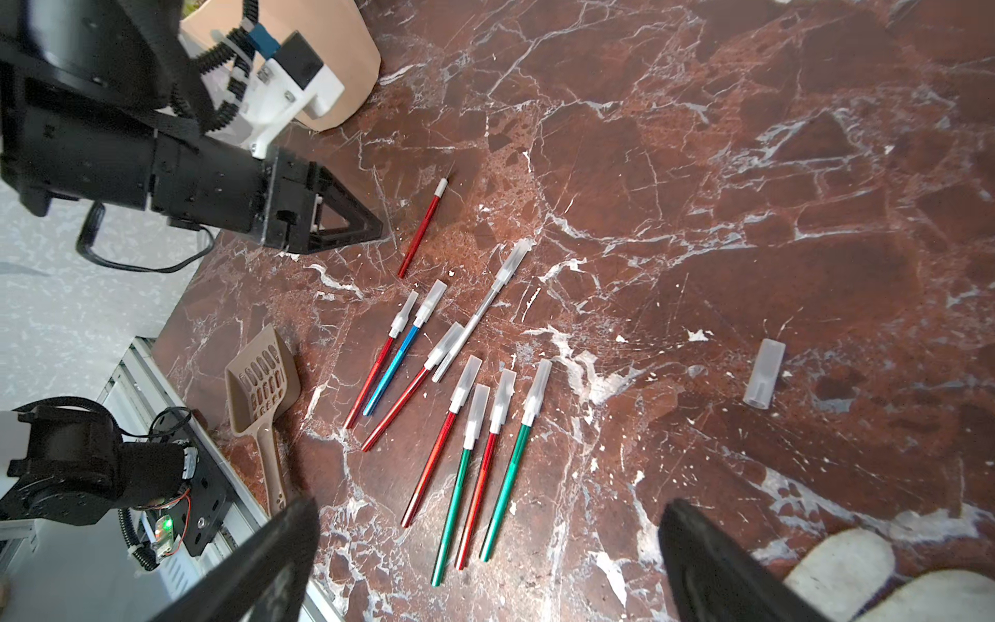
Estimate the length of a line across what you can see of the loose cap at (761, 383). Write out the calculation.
Actual size ≈ 4.4 cm
Opposite edges: (754, 407), (774, 340)
Size in the image = √((774 - 754)² + (407 - 340)²) = 70 px
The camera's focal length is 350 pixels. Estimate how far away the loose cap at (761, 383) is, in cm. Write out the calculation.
Depth = focal length · actual size / size in the image = 350 · 4.4 / 70 = 22.0 cm
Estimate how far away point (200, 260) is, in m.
0.610
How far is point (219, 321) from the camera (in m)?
0.505
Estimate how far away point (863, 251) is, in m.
0.220
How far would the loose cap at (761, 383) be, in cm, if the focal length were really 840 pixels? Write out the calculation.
Depth = focal length · actual size / size in the image = 840 · 4.4 / 70 = 52.8 cm
